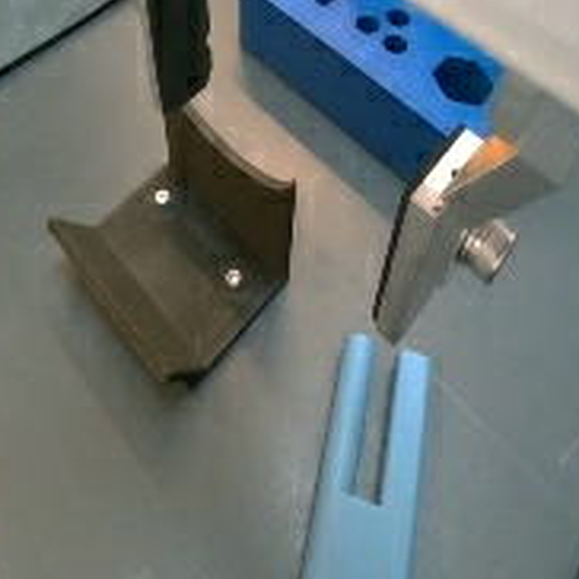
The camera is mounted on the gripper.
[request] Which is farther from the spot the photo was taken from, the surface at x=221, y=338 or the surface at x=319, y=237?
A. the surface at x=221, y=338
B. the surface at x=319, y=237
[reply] B
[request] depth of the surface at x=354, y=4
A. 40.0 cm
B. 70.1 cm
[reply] A
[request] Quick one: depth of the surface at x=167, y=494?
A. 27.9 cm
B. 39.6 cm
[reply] A
